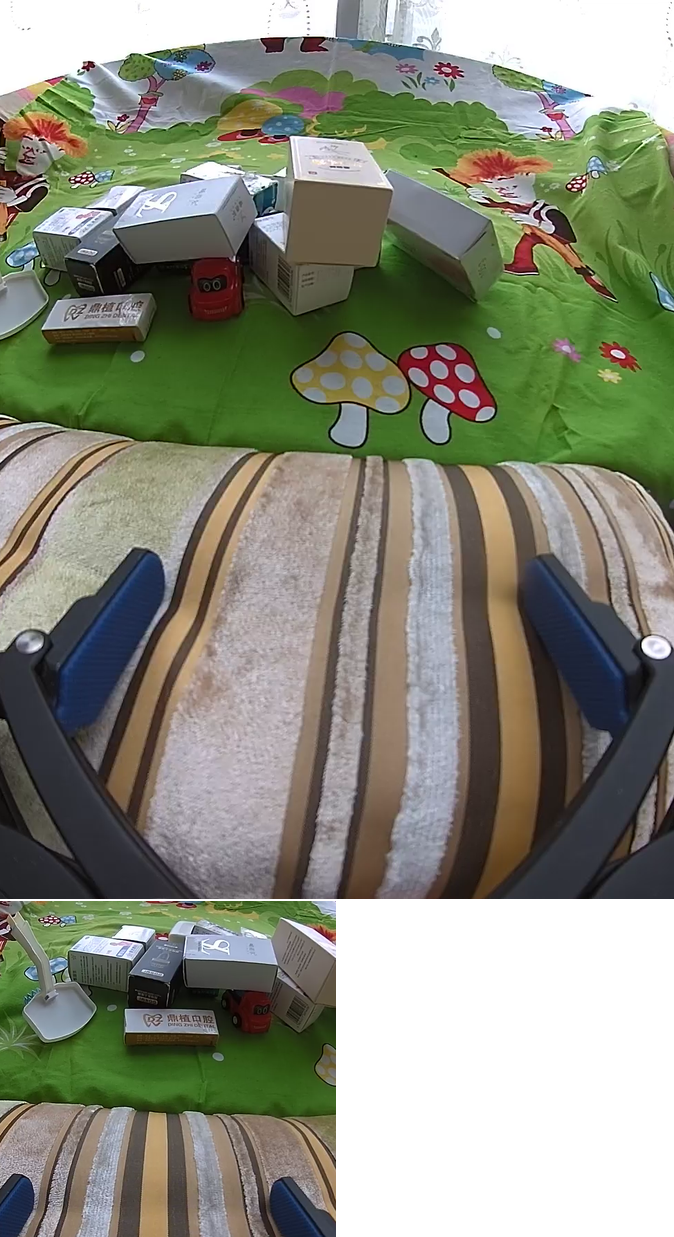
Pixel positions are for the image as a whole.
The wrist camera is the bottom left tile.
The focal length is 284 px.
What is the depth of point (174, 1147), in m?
0.133
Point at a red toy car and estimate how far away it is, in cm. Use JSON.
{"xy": [251, 1010], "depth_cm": 23.7}
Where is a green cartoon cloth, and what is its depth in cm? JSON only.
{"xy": [111, 1073], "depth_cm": 21.6}
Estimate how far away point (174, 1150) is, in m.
0.131
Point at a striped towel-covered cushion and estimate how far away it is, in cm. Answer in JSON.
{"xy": [157, 1192], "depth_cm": 11.3}
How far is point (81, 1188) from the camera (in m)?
0.114
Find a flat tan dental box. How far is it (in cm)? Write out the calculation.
Position in the image: (171, 1027)
Edges: (124, 1027), (217, 1027)
Size in pixels = 217 − 124 = 93 px
Actual size ≈ 7.8 cm
Distance from the camera = focal length × actual size ÷ size in pixels = 284 × 7.8 ÷ 93 = 23.8 cm
